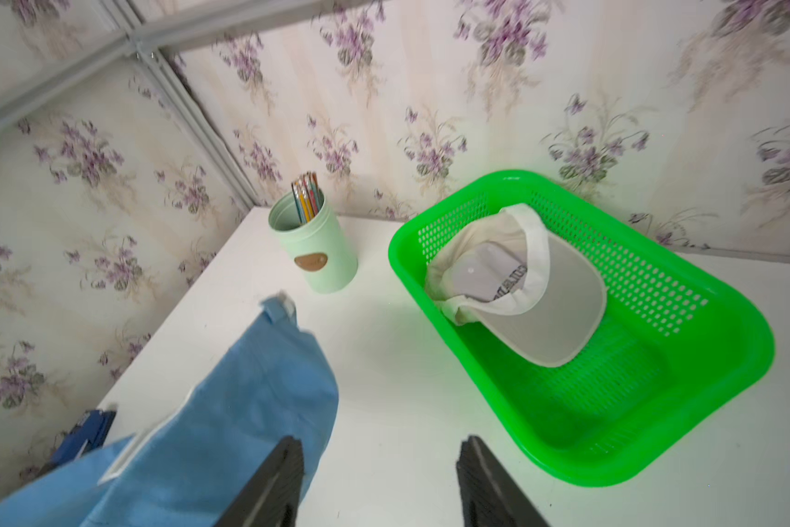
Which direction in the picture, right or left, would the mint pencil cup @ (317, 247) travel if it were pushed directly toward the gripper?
right
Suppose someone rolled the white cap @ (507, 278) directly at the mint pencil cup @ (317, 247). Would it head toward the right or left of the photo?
left
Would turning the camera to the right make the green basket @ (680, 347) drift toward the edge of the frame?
no
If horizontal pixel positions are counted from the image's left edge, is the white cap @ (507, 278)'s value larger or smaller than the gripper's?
larger
